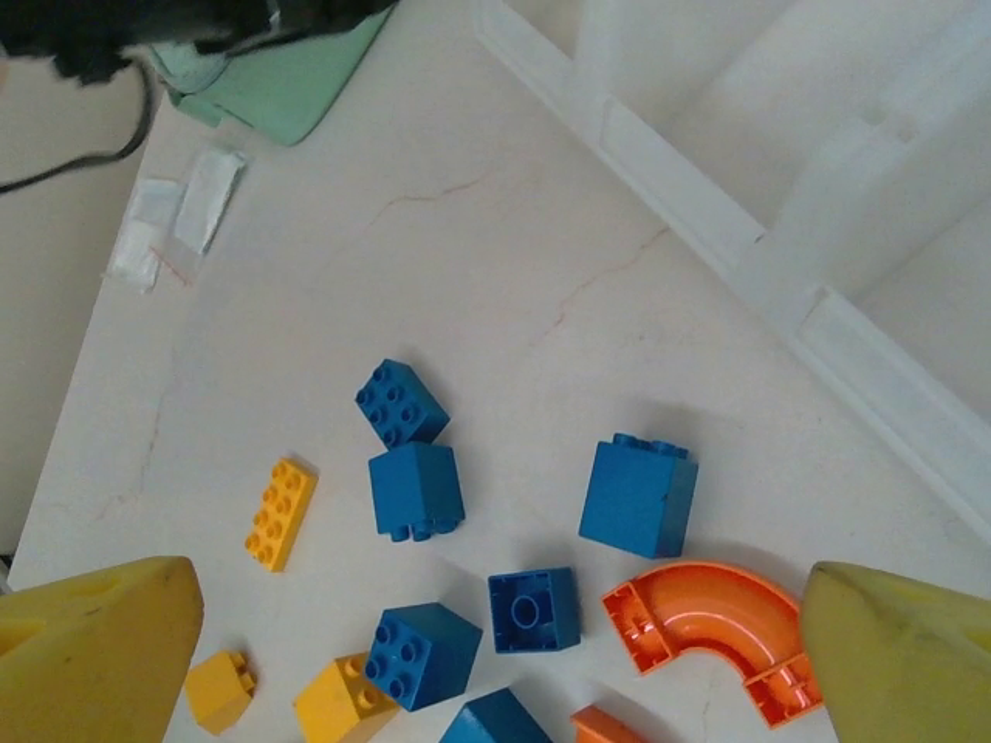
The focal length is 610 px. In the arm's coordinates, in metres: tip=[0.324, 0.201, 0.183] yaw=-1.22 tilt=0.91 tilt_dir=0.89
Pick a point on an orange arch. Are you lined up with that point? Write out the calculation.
Orange arch: at (713, 627)
Spot straight below the gripper: (739, 563)
Error right in the image ~ -0.011 m
Error up in the image ~ -0.022 m
Image right, in the arm's axes = (cos(yaw), sin(yaw)) = (cos(-1.22), sin(-1.22)) = (0.344, -0.939)
Image up, in the arm's axes = (-sin(yaw), cos(yaw)) = (0.939, 0.344)
Move = error right * image right + error up * image up = -0.011 * (0.344, -0.939) + (-0.022) * (0.939, 0.344) = (-0.024, 0.003) m
Goal = tip + move = (0.324, 0.201) + (-0.024, 0.003) = (0.300, 0.204) m
Distance to move = sqrt((-0.024)**2 + 0.003**2) = 0.024 m
Lined up (within 0.02 m)? 0.024 >= 0.02, so no
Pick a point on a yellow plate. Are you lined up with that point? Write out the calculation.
Yellow plate: at (281, 516)
Spot straight below the gripper: (739, 563)
Error right in the image ~ -0.266 m
Error up in the image ~ 0.023 m
Image right, in the arm's axes = (cos(yaw), sin(yaw)) = (cos(-1.22), sin(-1.22)) = (0.344, -0.939)
Image up, in the arm's axes = (-sin(yaw), cos(yaw)) = (0.939, 0.344)
Move = error right * image right + error up * image up = -0.266 * (0.344, -0.939) + 0.023 * (0.939, 0.344) = (-0.070, 0.258) m
Goal = tip + move = (0.324, 0.201) + (-0.070, 0.258) = (0.254, 0.459) m
Distance to move = sqrt((-0.070)**2 + 0.258**2) = 0.267 m
Lined up (within 0.02 m)? 0.267 >= 0.02, so no
